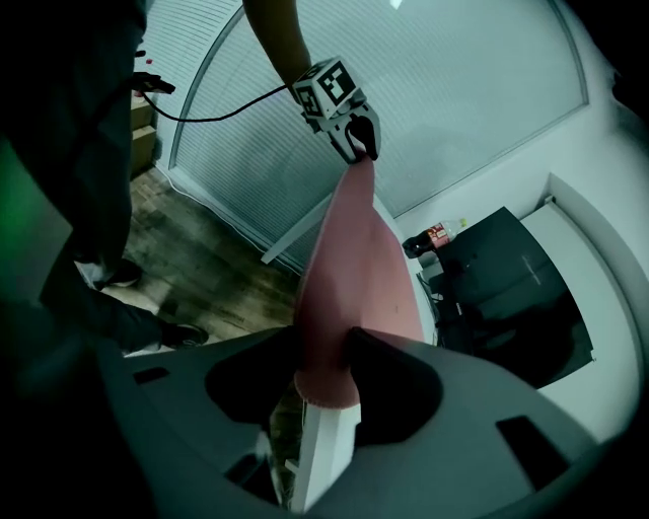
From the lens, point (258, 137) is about 0.55 meters away.
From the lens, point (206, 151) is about 0.59 meters away.
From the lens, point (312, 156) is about 0.60 meters away.
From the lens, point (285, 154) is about 0.60 meters away.
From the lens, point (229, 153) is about 0.61 meters away.
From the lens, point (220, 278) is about 0.74 meters away.
